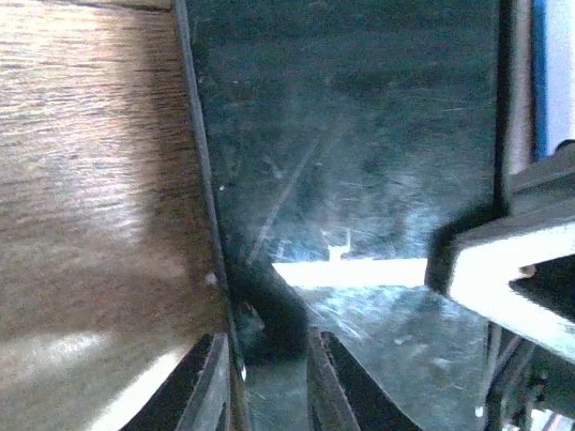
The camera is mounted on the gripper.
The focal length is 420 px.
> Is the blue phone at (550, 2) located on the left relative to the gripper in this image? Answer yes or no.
no
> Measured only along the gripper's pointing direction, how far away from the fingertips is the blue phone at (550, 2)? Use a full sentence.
Looking down the gripper's axis, the fingertips are behind the blue phone at (550, 2) by 0.222 m.
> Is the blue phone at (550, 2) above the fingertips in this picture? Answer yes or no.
Yes.
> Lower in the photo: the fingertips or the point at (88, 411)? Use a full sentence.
In the photo, the point at (88, 411) appears lower than the fingertips.
